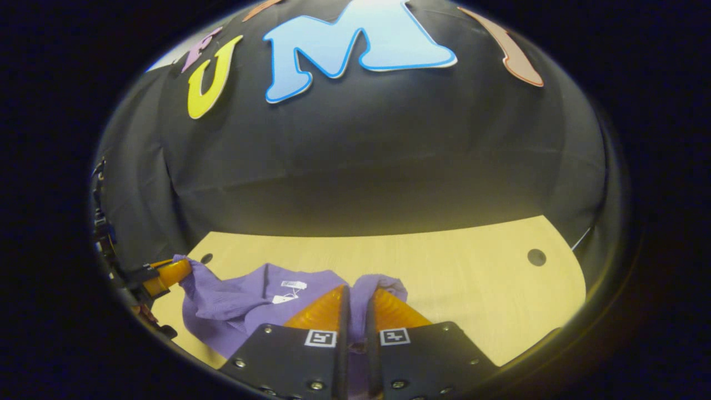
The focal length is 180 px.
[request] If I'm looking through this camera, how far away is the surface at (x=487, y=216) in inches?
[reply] Approx. 11.9 inches
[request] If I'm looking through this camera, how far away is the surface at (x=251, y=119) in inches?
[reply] Approx. 11.2 inches
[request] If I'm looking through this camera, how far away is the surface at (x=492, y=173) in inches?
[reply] Approx. 9.8 inches
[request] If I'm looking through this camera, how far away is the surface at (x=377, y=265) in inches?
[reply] Approx. 11.7 inches
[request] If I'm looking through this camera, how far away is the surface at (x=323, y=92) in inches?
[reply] Approx. 9.1 inches
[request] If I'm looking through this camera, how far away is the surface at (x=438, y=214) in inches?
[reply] Approx. 12.6 inches
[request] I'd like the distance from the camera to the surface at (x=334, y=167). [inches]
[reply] Approx. 11.9 inches
